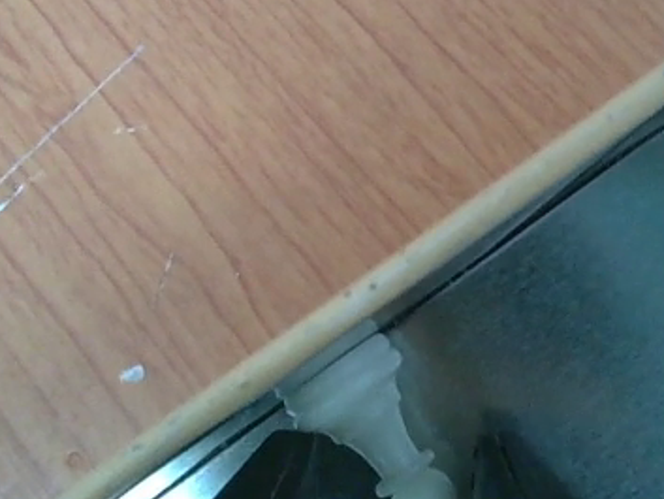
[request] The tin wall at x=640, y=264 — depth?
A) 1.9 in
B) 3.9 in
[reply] B
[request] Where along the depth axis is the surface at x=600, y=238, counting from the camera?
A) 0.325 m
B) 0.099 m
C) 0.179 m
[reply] B
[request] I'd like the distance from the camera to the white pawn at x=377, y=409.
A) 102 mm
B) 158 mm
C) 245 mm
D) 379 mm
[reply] A
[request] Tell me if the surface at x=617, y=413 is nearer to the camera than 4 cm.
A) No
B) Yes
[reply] A
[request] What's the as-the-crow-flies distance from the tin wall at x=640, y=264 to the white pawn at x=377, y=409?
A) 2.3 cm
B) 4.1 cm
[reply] B
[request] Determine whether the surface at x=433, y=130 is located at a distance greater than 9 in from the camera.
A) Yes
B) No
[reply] B
